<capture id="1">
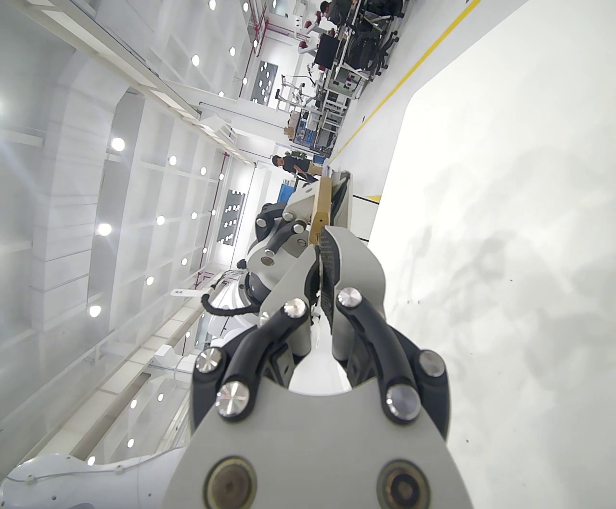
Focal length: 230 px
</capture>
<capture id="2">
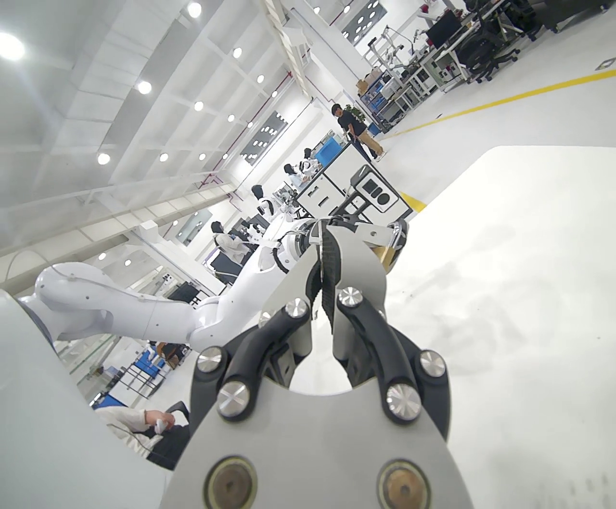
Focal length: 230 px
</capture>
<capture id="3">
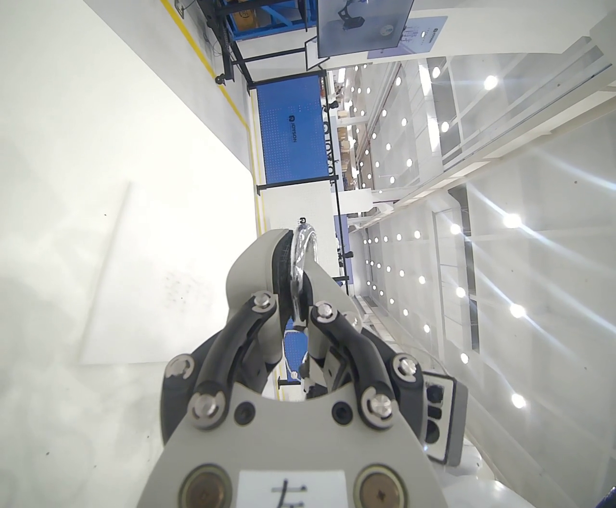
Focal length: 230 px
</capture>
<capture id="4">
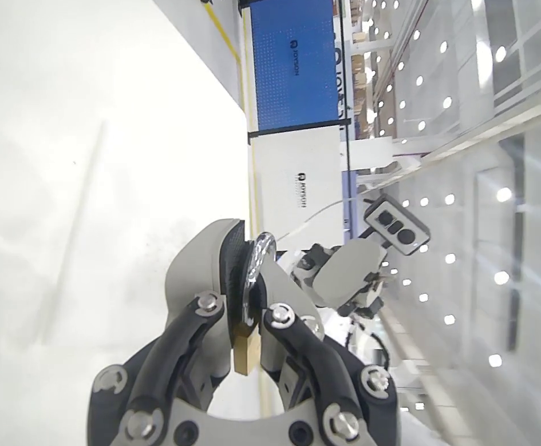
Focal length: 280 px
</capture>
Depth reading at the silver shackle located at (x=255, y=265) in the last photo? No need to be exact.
The depth is 0.1 metres.
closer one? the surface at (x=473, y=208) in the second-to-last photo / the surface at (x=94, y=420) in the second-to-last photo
The closer one is the surface at (x=94, y=420) in the second-to-last photo.
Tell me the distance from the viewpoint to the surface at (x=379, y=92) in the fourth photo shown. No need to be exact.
6.4 metres from the camera.
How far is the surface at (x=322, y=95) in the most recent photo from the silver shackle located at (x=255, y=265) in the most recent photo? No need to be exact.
Around 3.4 metres, point to point.
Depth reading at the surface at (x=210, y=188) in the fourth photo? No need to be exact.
I'd say 0.5 metres.
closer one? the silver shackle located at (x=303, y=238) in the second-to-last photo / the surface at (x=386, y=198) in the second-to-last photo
The silver shackle located at (x=303, y=238) in the second-to-last photo is in front.
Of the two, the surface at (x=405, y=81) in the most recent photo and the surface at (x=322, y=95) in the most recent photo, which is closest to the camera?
That would be the surface at (x=322, y=95) in the most recent photo.
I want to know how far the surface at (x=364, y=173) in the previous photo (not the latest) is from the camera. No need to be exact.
About 7.3 metres.
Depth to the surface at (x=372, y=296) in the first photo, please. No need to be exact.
The surface at (x=372, y=296) in the first photo sits about 0.1 metres away.
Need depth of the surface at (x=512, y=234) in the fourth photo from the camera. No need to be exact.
Looks like 4.3 metres.
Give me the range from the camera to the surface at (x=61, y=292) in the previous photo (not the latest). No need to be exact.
It's roughly 0.2 metres from the lens.
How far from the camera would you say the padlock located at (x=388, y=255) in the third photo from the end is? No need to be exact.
0.2 metres or so.
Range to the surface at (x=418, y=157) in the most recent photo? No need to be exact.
It's 5.9 metres away.
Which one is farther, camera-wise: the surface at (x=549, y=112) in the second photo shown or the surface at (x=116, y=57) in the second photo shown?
The surface at (x=116, y=57) in the second photo shown, by depth.
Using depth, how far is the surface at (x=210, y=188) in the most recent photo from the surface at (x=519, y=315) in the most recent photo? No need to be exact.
About 5.7 metres apart.
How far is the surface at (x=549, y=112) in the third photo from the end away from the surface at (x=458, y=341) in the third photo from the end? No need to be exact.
Estimated: 2.4 metres.
